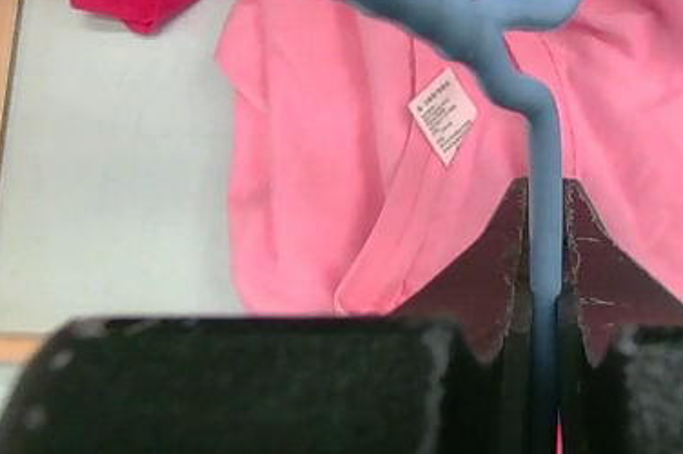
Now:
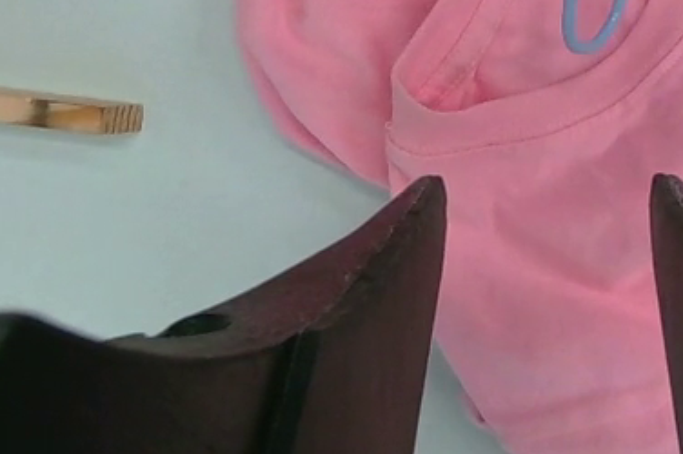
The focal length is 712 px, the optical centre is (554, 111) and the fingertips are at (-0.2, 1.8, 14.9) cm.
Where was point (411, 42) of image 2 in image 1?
[350, 272]
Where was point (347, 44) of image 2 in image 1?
[307, 276]
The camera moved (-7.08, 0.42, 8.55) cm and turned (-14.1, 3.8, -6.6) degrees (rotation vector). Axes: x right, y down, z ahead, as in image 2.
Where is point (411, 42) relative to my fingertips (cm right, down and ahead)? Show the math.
Same point in image 1: (350, 272)
Lens distortion: small
With the camera's turn undone = (350, 272) rotated by (14.1, -3.8, 6.6) degrees = (295, 69)
Disparity in x = 295 − 411 = -116 px
Pixels from centre = 295 − 554 = -259 px
Depth = (focal length × move right − pixels from centre × move ahead) ÷ disparity = (712 × (-7.08) − (-259) × 8.55) ÷ (-116) = (-5040.96 − (-2214.45)) ÷ (-116) = -2826.51 ÷ (-116) = 24.4 cm
Right of the camera = (x − centre x) × depth ÷ focal length = (411 − 554) × 24.4 ÷ 712 = -4.9 cm
Down from the camera = (y − centre y) × depth ÷ focal length = (42 − 111) × 24.4 ÷ 712 = -2.4 cm
From the fingertips = (right, down, depth) − fingertips = (-4.9, -2.4, 24.4) − (-0.2, 1.8, 14.9) = (-4.7, -4.2, 9.5) cm
Is that point where the fingertips would close? no
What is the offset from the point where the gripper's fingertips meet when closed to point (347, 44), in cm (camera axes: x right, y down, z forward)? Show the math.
Same point in image 1: (307, 276)
Lens distortion: small
With the camera's turn undone = (307, 276) rotated by (14.1, -3.8, 6.6) degrees = (251, 68)
Disparity in x = 251 − 347 = -96 px
Pixels from centre = 251 − 554 = -303 px
Depth = (focal length × move right − pixels from centre × move ahead) ÷ disparity = (712 × (-7.08) − (-303) × 8.55) ÷ (-96) = (-5040.96 − (-2590.65)) ÷ (-96) = -2450.31 ÷ (-96) = 25.5 cm
Right of the camera = (x − centre x) × depth ÷ focal length = (347 − 554) × 25.5 ÷ 712 = -7.4 cm
Down from the camera = (y − centre y) × depth ÷ focal length = (44 − 111) × 25.5 ÷ 712 = -2.4 cm
From the fingertips = (right, down, depth) − fingertips = (-7.4, -2.4, 25.5) − (-0.2, 1.8, 14.9) = (-7.2, -4.2, 10.6) cm
Is that point where the fingertips would close? no
